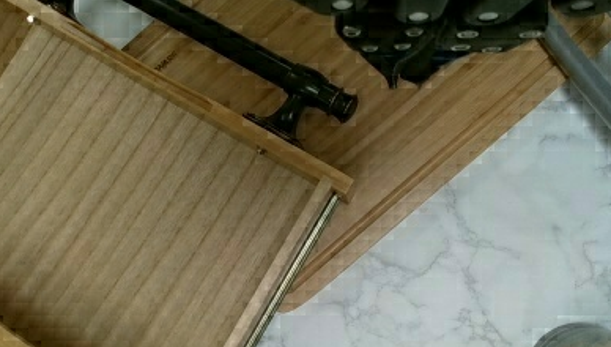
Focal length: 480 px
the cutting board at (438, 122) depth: 427 millimeters
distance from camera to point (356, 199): 427 millimeters
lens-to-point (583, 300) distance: 403 millimeters
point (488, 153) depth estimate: 424 millimeters
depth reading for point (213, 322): 418 millimeters
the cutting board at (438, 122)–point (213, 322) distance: 261 millimeters
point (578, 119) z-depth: 420 millimeters
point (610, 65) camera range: 419 millimeters
